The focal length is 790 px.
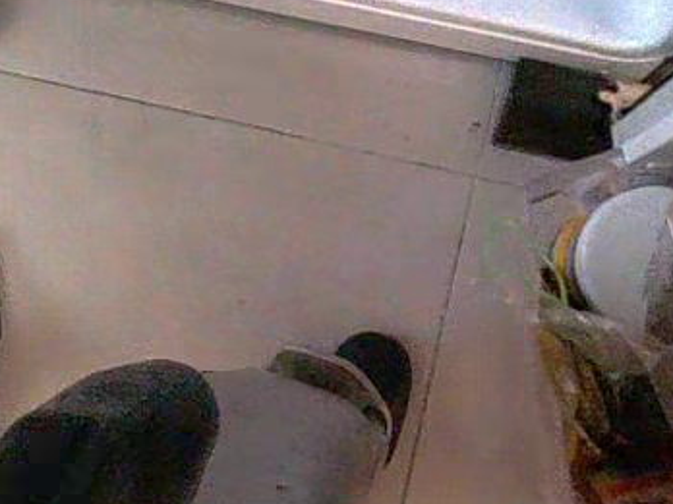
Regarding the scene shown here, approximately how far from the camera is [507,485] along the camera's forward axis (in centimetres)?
59.7

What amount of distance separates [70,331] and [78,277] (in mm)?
43

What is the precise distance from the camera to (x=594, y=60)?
1.666 ft

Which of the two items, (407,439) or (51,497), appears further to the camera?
(407,439)

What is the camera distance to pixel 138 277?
2.047ft

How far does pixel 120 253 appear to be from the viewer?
62.5 centimetres

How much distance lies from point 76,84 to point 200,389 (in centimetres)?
56.8

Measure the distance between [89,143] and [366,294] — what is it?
24.2 cm

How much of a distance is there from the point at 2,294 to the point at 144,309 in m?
0.111

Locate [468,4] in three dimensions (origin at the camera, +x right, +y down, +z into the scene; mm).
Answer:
(83, -154, 496)

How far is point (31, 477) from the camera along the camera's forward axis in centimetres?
7.1

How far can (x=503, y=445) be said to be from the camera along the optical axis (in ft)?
1.962

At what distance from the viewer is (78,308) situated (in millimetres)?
628

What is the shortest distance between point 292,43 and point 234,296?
19.7 centimetres

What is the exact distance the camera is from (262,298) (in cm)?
61.6

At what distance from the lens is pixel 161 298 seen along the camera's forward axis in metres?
0.623

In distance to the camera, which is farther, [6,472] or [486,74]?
[486,74]

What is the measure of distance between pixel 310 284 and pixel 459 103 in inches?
7.05

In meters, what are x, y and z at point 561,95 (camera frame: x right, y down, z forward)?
(0.159, -0.110, 0.551)

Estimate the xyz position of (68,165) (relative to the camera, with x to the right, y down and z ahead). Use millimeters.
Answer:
(-206, -66, 627)

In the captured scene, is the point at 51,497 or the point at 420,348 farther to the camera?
the point at 420,348
